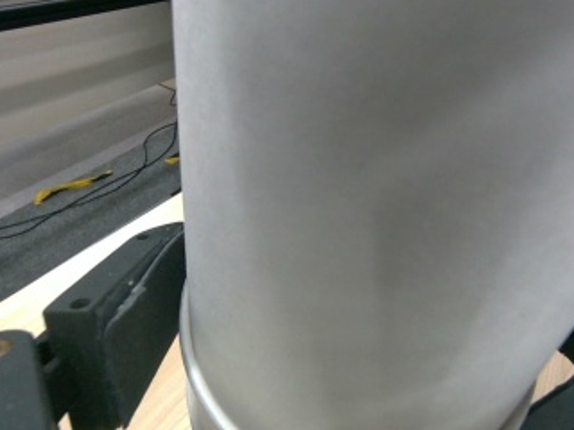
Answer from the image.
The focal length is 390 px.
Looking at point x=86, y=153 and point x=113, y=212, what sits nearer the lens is point x=113, y=212.
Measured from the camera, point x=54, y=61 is one hundred forty centimetres away.
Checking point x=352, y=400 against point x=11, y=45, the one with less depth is point x=352, y=400.
